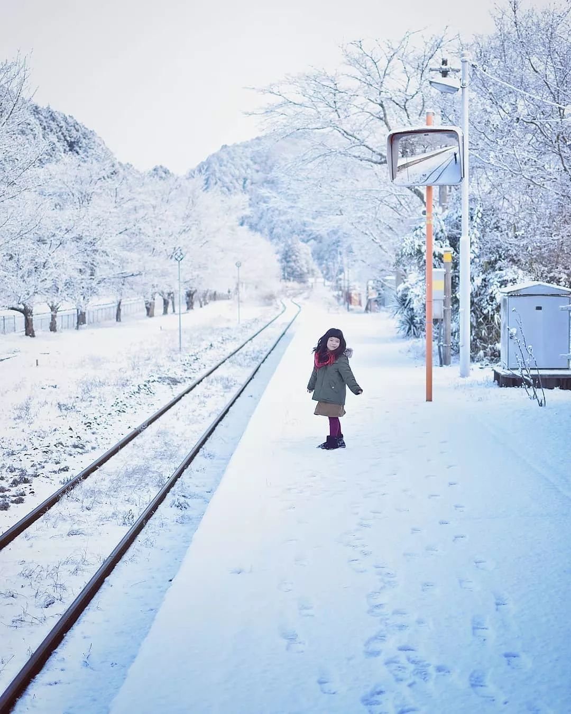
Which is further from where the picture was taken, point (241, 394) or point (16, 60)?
point (16, 60)

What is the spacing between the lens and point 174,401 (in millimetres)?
12680

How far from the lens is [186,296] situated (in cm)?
5700

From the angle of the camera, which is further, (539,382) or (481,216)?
(481,216)

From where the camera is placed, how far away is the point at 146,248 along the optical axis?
4288 cm

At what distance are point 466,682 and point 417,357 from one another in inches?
606

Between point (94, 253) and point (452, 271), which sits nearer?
point (452, 271)

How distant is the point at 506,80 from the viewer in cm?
1546

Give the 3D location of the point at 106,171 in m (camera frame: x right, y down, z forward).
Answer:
(-10.19, -10.52, 39.72)

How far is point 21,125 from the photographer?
22422 millimetres

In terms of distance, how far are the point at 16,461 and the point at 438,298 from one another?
8124mm

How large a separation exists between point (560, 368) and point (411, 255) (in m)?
6.96

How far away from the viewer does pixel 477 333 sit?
16844 mm

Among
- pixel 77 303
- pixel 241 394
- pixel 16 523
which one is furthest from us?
pixel 77 303

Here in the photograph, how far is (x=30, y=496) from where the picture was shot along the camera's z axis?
7371 millimetres

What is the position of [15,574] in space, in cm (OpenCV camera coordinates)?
(-206, 166, 534)

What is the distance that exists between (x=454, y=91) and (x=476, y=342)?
6.19 m

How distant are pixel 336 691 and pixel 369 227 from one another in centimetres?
2447

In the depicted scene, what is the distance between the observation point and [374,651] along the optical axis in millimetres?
3721

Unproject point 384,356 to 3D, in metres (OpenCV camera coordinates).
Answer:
(2.67, -0.01, 18.94)

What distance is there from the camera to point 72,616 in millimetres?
4539

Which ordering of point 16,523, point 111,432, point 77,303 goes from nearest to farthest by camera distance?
point 16,523, point 111,432, point 77,303

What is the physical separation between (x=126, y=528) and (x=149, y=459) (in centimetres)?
249
